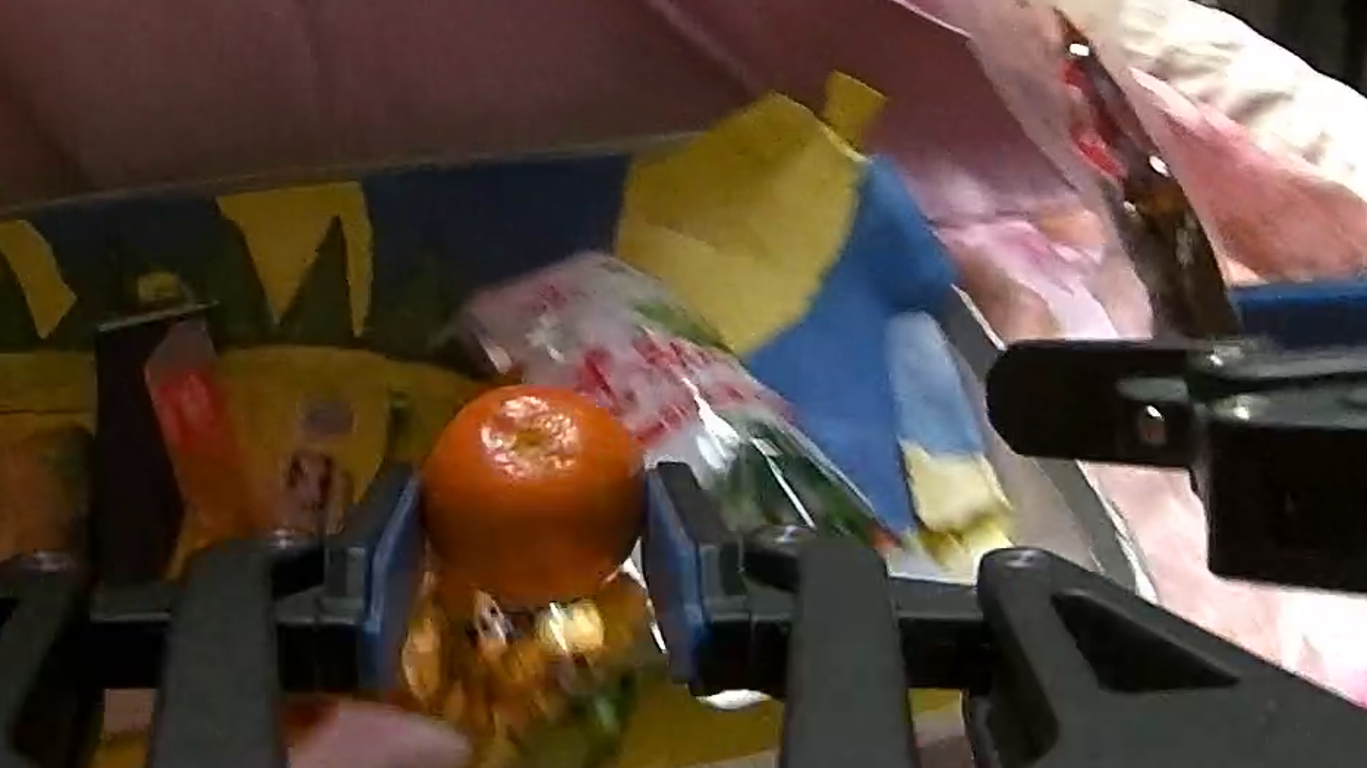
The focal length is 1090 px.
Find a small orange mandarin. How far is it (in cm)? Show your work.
Location: (529, 484)
Opposite edges: (532, 387), (532, 604)
Size in the image = 604 - 387 = 217 px
Real size: about 3.0 cm
Distance from the camera = focal length * real size / size in the image = 1090 * 3.0 / 217 = 15.1 cm
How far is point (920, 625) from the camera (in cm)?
9.3
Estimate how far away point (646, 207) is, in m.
0.405
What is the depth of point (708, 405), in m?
0.265
